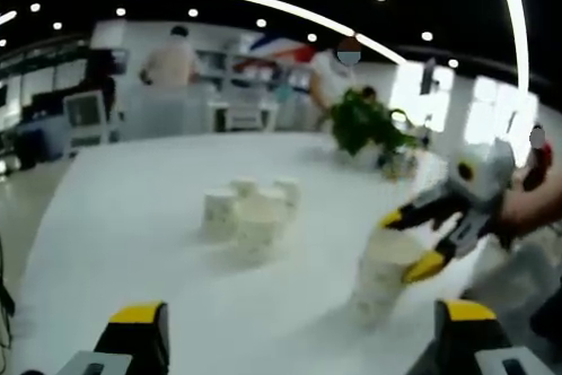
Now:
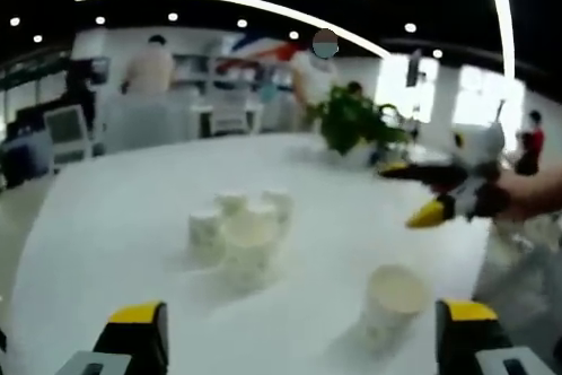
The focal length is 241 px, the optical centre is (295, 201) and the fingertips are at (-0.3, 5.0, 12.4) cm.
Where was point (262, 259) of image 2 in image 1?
[270, 236]
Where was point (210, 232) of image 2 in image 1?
[224, 209]
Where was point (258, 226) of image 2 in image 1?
[268, 207]
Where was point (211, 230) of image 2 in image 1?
[225, 208]
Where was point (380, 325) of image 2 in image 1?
[370, 301]
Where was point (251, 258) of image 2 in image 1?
[259, 234]
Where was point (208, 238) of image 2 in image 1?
[222, 214]
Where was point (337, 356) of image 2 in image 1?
[329, 330]
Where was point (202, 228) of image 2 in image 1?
[217, 206]
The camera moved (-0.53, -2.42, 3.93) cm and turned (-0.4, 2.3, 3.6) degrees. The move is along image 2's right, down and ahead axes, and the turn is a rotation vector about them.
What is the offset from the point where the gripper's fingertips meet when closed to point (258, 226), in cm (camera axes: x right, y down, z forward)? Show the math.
Match in image 1: (268, 207)
Lens distortion: small
Without the rotation = (268, 207) rotated by (0.4, -2.3, -3.6) degrees = (259, 207)
Parallax in y = 207 - 226 = -19 px
Pixels from centre = 207 - 201 = 6 px
Depth = (focal length * move down - pixels from centre * move ahead) / parallax = (241 * (-2.42) - 6 * 3.93) / (-19) = (-583.22 - 23.58) / (-19) = -606.8 / (-19) = 31.9 cm
Right of the camera = (x - centre x) * depth / focal length = (258 - 295) * 31.9 / 241 = -4.9 cm
Down from the camera = (y - centre y) * depth / focal length = (226 - 201) * 31.9 / 241 = 3.3 cm
Offset = (right, down, depth) - fingertips = (-4.9, 3.3, 31.9) - (-0.3, 5.0, 12.4) = (-4.6, -1.7, 19.5) cm
Is that point where the fingertips would close? no
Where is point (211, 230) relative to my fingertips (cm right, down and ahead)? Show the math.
Match in image 1: (225, 208)
Lens distortion: small
Without the rotation = (225, 208) rotated by (0.4, -2.3, -3.6) degrees = (215, 211)
Parallax in y = 211 - 230 = -19 px
Pixels from centre = 211 - 201 = 10 px
Depth = (focal length * move down - pixels from centre * move ahead) / parallax = (241 * (-2.42) - 10 * 3.93) / (-19) = (-583.22 - 39.3) / (-19) = -622.52 / (-19) = 32.8 cm
Right of the camera ~ -12.0 cm
Down from the camera ~ 4.1 cm
Offset = (right, down, depth) - fingertips = (-12.0, 4.1, 32.8) - (-0.3, 5.0, 12.4) = (-11.7, -0.9, 20.4) cm
Is that point where the fingertips would close? no
